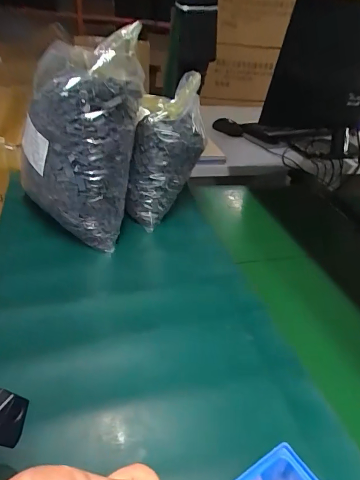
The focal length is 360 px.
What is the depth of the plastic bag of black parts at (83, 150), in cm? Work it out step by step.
Edges: (135, 21), (97, 249)
Physical size ≈ 35.2 cm
Size in the image = √((135 − 97)² + (249 − 21)²) = 231 px
Distance = focal length × physical size ÷ size in the image = 360 × 35.2 ÷ 231 = 54.9 cm
